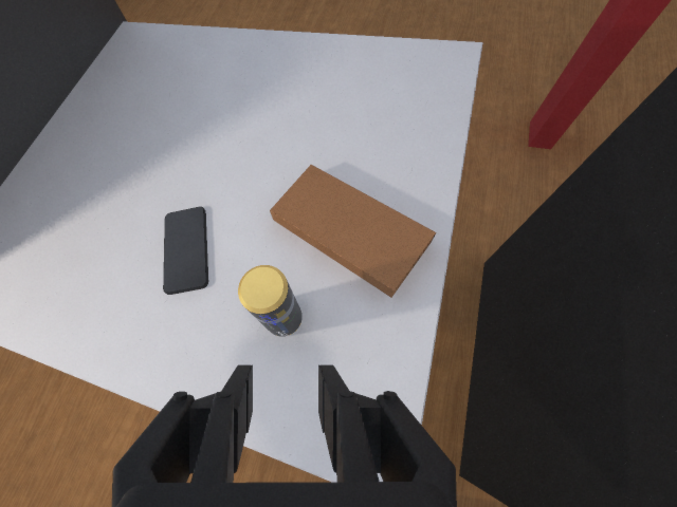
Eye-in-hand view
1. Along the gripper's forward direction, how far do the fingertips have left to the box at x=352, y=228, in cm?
31.5
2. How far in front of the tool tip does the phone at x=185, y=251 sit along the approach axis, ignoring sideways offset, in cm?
37.0
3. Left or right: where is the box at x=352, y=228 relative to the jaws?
right
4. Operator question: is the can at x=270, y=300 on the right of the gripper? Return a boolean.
false
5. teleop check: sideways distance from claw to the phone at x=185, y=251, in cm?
15.6 to the left
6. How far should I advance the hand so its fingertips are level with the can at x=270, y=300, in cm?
18.3
